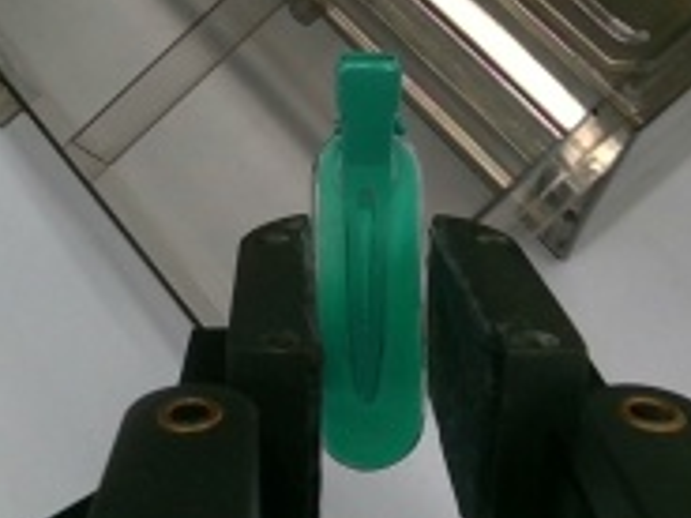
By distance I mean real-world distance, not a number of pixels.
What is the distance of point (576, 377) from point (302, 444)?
0.026m

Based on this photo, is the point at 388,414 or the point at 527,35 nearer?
the point at 388,414

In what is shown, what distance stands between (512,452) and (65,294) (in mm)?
204

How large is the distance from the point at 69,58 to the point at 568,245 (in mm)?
174

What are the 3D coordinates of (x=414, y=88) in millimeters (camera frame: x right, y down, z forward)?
(21, -52, 249)

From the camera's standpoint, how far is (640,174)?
0.201 metres

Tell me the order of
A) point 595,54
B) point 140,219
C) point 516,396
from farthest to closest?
1. point 140,219
2. point 595,54
3. point 516,396

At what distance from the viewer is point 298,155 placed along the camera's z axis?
0.252 meters

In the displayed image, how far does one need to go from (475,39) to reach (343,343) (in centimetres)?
17.7

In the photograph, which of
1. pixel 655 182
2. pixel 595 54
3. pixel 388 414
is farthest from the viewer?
pixel 655 182

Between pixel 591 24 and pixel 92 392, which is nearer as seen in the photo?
pixel 591 24

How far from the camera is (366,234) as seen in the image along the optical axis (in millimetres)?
94

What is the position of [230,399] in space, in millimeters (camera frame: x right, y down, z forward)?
(-10, 13, 73)

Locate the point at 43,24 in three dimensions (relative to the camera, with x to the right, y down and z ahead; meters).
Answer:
(-0.105, -0.082, 0.277)

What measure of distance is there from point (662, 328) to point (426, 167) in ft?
0.261

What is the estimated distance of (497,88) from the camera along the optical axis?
0.246 meters

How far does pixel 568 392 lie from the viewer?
76mm

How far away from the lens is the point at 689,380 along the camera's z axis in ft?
0.727

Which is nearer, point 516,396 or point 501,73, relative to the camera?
point 516,396

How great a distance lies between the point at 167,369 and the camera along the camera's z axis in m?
0.243

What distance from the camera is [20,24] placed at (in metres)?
0.278

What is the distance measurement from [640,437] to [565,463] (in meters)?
0.010

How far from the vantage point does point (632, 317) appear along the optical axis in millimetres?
227
